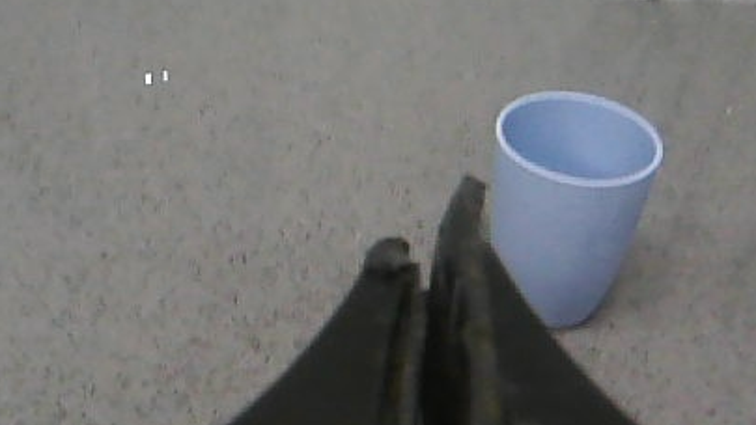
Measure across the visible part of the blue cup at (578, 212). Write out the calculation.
Actual size: about 6.9 cm
Opposite edges: (493, 182), (633, 232)
Size in pixels = sqrt((633 - 493)^2 + (232 - 182)^2) = 149 px
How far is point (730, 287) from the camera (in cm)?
50.8
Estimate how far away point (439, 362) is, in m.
0.102
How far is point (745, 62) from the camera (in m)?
0.741
